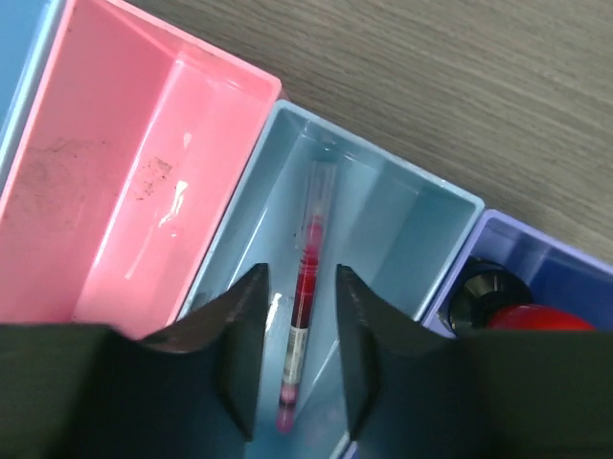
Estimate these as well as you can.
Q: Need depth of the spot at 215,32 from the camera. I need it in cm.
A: 18.5 cm
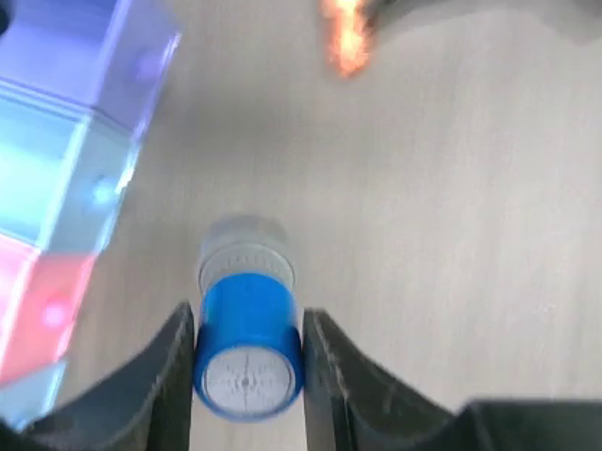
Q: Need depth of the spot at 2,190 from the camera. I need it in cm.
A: 35.1 cm
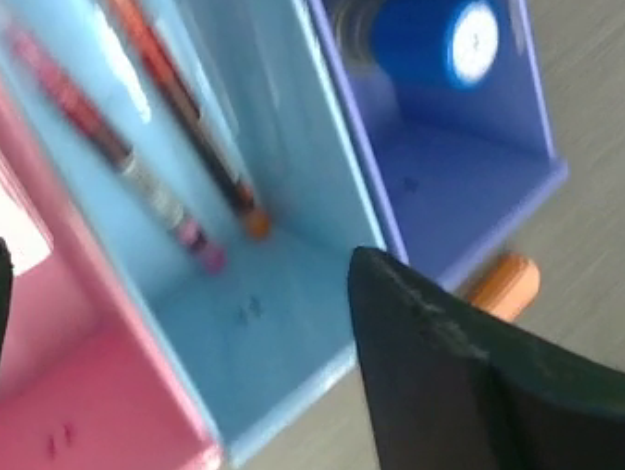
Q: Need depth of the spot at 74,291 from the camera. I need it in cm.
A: 24.0 cm
